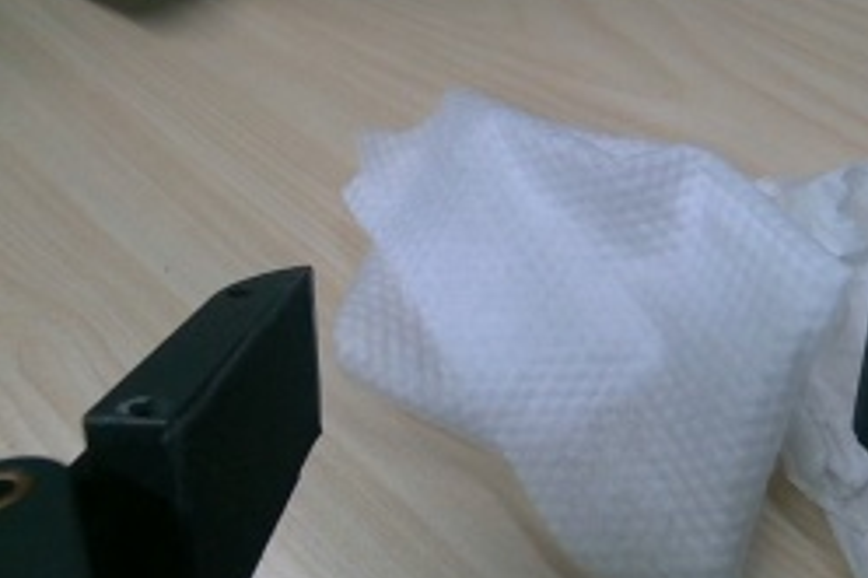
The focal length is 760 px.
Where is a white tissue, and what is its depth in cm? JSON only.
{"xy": [589, 310], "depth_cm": 16.5}
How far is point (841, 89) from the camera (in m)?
0.209
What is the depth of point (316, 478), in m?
0.170
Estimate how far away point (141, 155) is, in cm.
22.8
